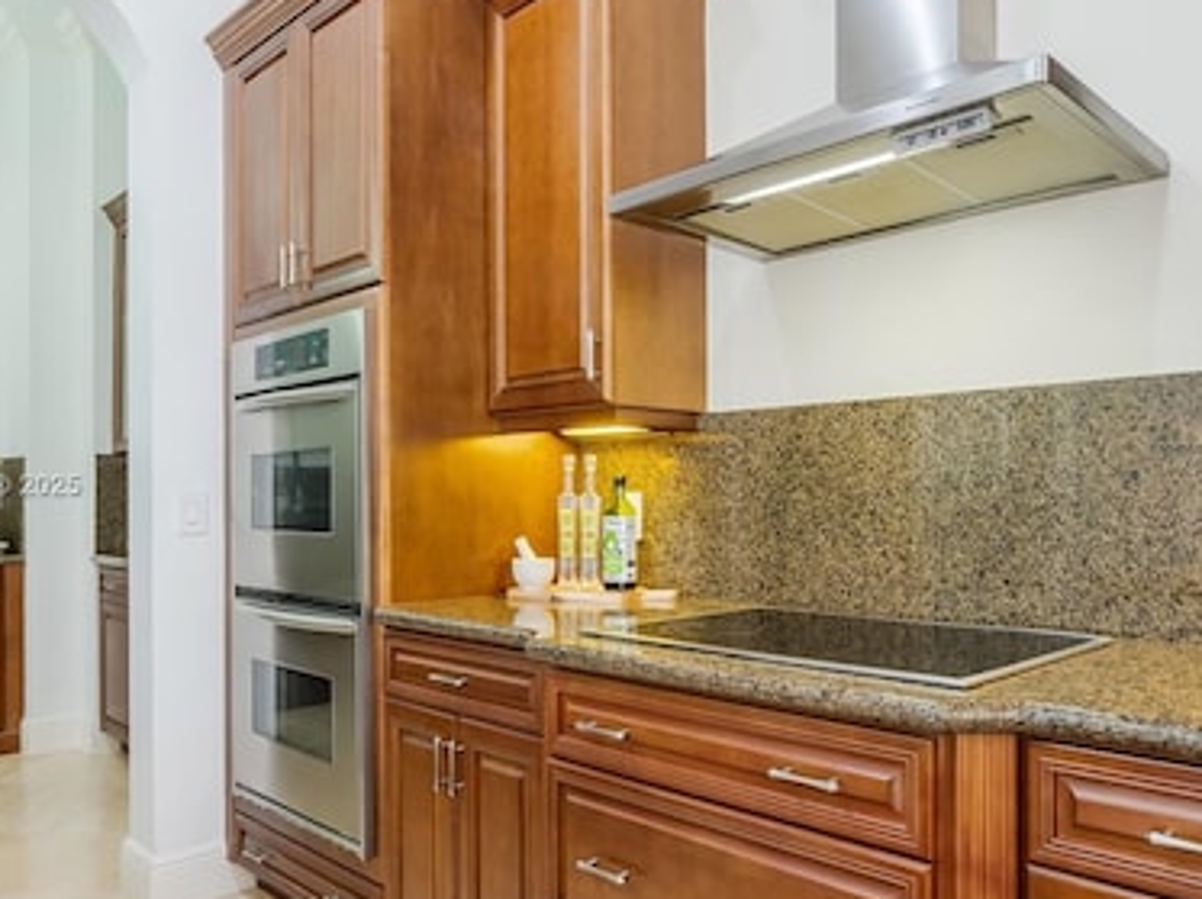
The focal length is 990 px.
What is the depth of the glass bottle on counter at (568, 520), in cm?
257.2
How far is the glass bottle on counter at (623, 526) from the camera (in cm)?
246.7
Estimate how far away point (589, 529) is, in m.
2.540
